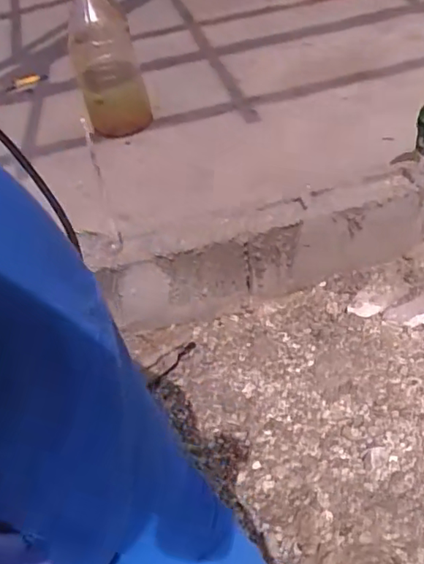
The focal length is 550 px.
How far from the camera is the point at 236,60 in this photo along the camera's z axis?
1.987 metres

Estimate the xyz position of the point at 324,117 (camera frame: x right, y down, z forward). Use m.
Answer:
(0.338, -0.489, 1.684)

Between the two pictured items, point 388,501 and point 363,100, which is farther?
point 363,100

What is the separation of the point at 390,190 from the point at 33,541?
936 mm

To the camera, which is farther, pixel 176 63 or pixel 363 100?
pixel 176 63

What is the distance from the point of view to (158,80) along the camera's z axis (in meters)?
1.937

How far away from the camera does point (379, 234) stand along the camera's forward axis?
45.63 inches

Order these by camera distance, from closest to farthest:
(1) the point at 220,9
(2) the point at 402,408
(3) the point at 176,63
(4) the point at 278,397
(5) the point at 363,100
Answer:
(2) the point at 402,408, (4) the point at 278,397, (5) the point at 363,100, (3) the point at 176,63, (1) the point at 220,9

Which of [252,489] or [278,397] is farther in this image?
[278,397]

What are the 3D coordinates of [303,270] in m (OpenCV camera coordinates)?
(0.192, -0.023, 1.151)

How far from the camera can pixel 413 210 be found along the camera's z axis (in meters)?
1.131

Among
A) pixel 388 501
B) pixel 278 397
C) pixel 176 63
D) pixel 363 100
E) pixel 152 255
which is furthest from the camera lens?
pixel 176 63

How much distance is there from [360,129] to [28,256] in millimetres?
1518

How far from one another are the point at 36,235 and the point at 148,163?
1.382 meters

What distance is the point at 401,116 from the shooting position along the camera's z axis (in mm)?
1591

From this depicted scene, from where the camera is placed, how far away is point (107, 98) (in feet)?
5.414

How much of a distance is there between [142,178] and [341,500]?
1.071 meters

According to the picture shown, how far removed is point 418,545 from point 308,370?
337 millimetres

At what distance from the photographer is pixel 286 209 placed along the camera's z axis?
3.558 ft

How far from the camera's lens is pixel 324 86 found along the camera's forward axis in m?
1.777

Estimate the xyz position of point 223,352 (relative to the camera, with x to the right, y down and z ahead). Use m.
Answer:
(0.021, 0.133, 1.018)

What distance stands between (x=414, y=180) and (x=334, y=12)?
161.1 cm

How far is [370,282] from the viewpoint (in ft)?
3.364
